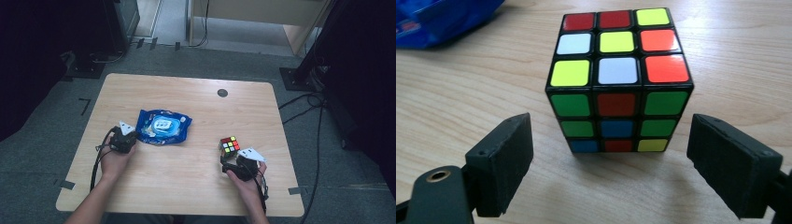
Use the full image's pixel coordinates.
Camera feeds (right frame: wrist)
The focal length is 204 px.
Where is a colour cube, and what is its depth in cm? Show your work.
Location: (615, 79)
Edges: (545, 86), (690, 77)
Apparent size = √((690 − 545)² + (86 − 77)²) = 145 px
True size ≈ 5.5 cm
Depth = focal length × true size ÷ apparent size = 204 × 5.5 ÷ 145 = 7.7 cm
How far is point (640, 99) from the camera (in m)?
0.08
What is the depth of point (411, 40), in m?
0.19
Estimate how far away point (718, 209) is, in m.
0.10
